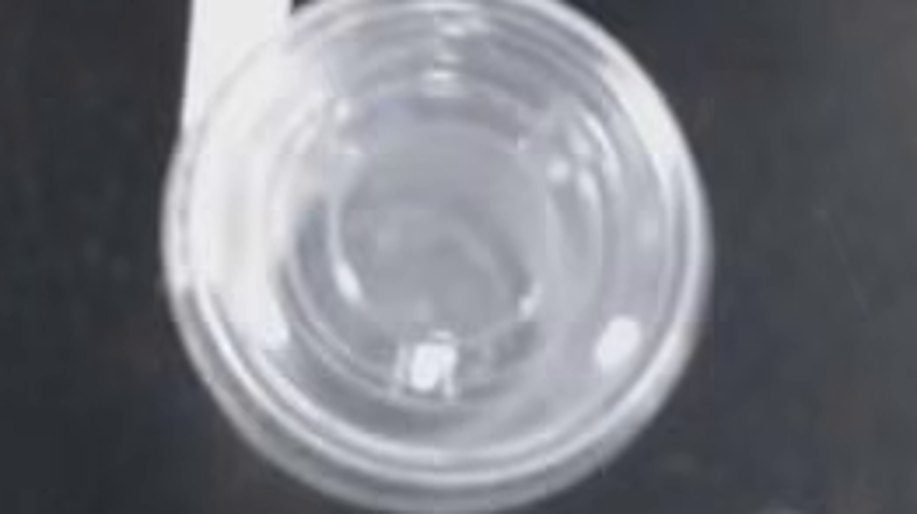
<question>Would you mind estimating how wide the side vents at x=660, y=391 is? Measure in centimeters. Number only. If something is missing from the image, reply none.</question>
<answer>none</answer>
